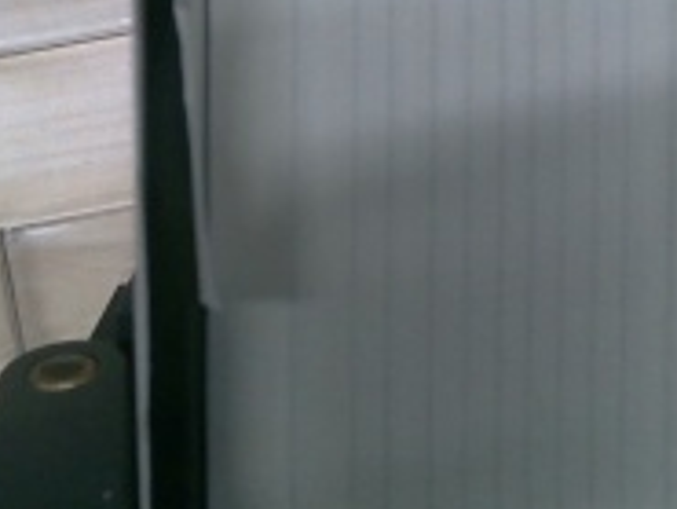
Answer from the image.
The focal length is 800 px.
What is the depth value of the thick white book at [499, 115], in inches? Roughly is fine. 2 in
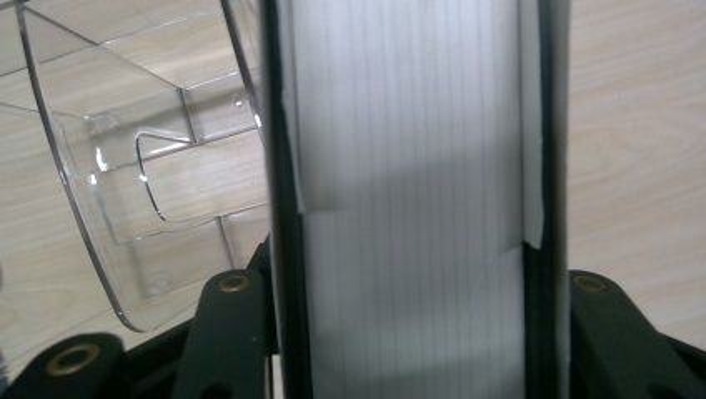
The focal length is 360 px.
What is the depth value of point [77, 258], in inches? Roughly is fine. 10 in
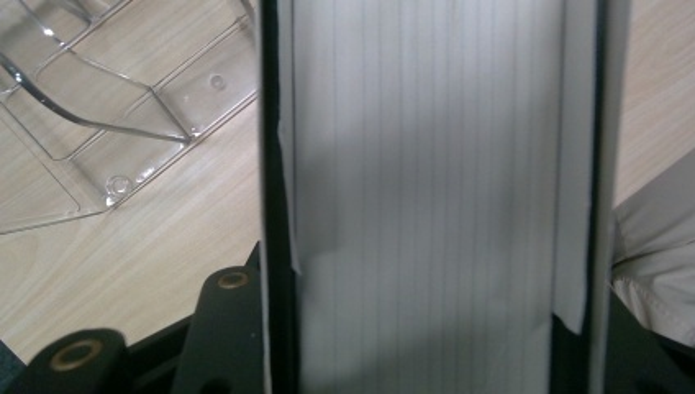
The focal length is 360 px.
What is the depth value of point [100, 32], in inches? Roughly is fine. 9 in
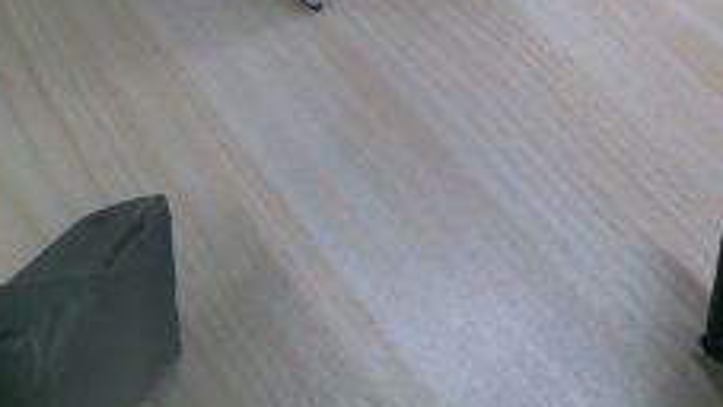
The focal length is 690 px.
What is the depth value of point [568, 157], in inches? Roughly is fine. 5 in
